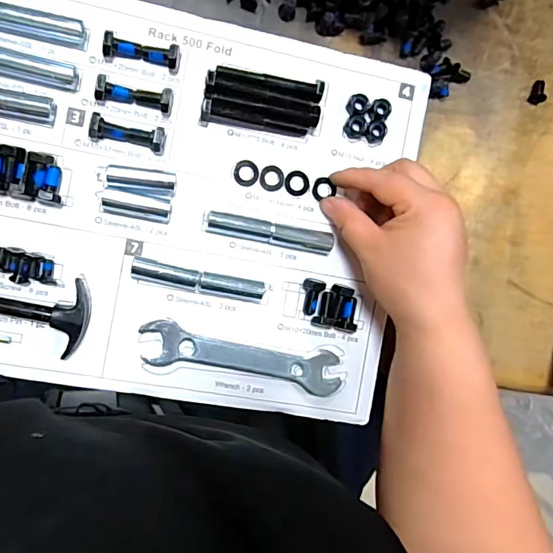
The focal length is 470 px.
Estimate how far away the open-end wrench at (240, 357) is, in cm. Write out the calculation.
Opposite edges: (139, 327), (339, 364)
Real span across the line of sight ≈ 15.2 cm
Apparent span = √((339 − 139)² + (364 − 327)²) = 203 px
Depth = focal length × real span ÷ apparent span = 470 × 15.2 ÷ 203 = 35.2 cm
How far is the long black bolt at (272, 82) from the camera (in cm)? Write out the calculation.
Opposite edges: (208, 75), (323, 94)
Real span across the line of sight ≈ 8.6 cm
Apparent span = √((323 − 208)² + (94 − 75)²) = 117 px
Depth = focal length × real span ÷ apparent span = 470 × 8.6 ÷ 117 = 34.5 cm
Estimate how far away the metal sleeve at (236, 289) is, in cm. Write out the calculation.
Opposite edges: (198, 281), (265, 292)
Real span across the line of sight ≈ 5.0 cm
Apparent span = √((265 − 198)² + (292 − 281)²) = 68 px
Depth = focal length × real span ÷ apparent span = 470 × 5.0 ÷ 68 = 34.6 cm
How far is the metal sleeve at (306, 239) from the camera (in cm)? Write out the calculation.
Opposite edges: (271, 234), (333, 245)
Real span across the line of sight ≈ 4.7 cm
Apparent span = √((333 − 271)² + (245 − 234)²) = 63 px
Depth = focal length × real span ÷ apparent span = 470 × 4.7 ÷ 63 = 35.1 cm
